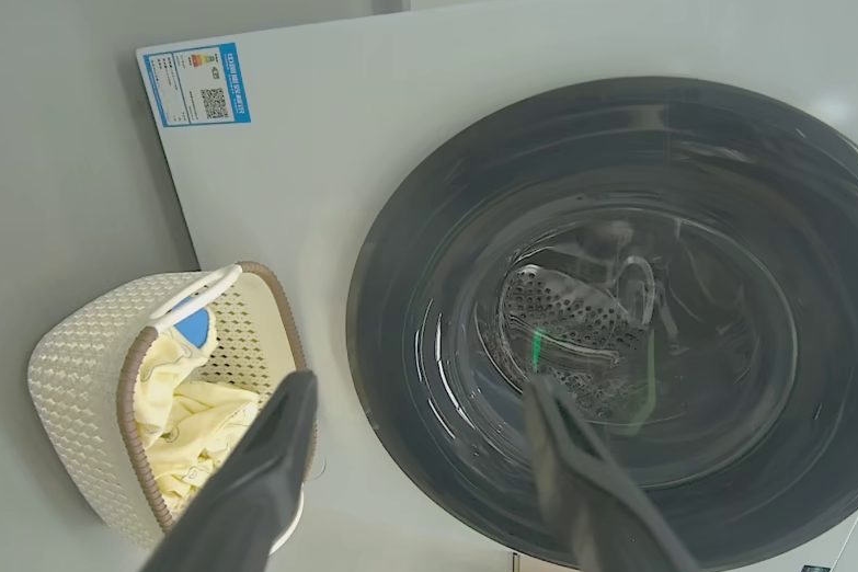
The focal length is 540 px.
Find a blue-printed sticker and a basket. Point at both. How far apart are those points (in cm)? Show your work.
Blue-printed sticker: pixel (195, 75), depth: about 47.4 cm
Basket: pixel (89, 354), depth: about 40.1 cm
Difference in the image plane: about 24.6 cm
Depth difference = 47.4 - 40.1 = 7.3 cm
Total distance = sqrt(difference in the image plane^2 + depth difference^2) = sqrt(24.6^2 + 7.3^2) = 25.7 cm
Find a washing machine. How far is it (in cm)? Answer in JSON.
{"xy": [697, 195], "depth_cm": 39.6}
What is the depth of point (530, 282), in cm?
52.6
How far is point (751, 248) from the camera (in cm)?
40.5
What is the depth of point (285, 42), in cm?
43.6
